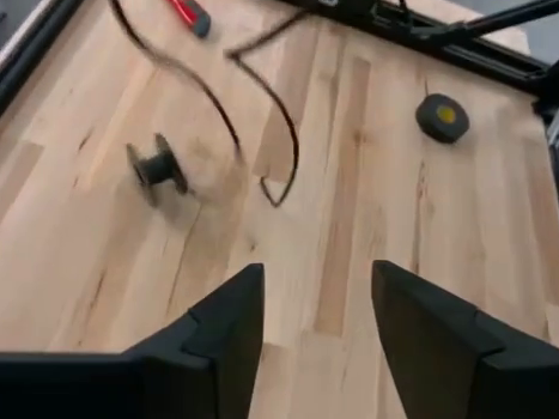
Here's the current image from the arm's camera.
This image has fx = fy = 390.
Input: If you stretched a string from the point at pixel x=158, y=168 straight to the spot at pixel x=360, y=127, how long would it be (cm)? A rough figure will do.
Output: around 28 cm
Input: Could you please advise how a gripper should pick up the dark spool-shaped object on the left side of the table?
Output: Grip it gently around its middle.
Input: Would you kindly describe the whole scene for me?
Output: The view looks down at a light wooden tabletop, with two black gripper fingers reaching in from the bottom. A few small items are spread over the wood, including a dark spool-shaped object, a round black item and something red near the top edge. Dark cable-like lines hang into view from above, and black bars run along the far edge.
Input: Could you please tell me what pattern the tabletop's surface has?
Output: It has a pattern of long wooden strips in lighter and darker tan shades.
